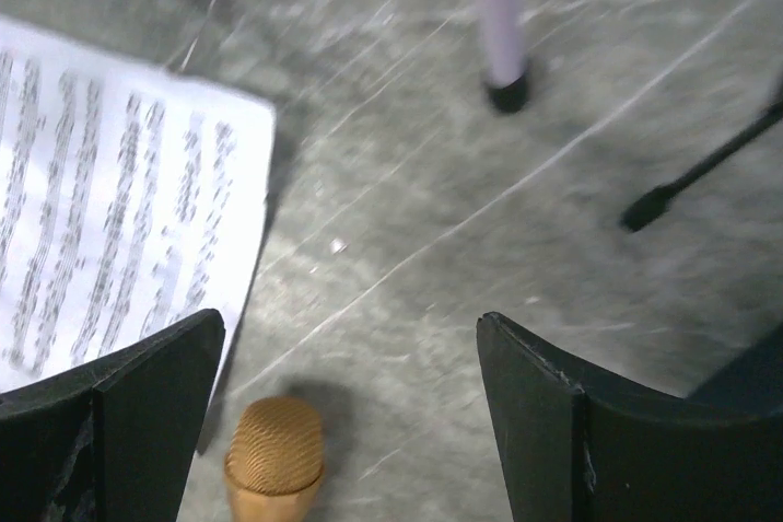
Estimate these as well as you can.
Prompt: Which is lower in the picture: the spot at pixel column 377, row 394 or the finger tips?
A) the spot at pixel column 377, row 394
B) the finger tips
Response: A

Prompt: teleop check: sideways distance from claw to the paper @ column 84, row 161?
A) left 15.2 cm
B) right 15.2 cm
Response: A

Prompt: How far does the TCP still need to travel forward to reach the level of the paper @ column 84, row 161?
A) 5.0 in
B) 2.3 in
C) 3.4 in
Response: A

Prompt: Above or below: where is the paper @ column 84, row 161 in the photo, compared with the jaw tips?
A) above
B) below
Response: A

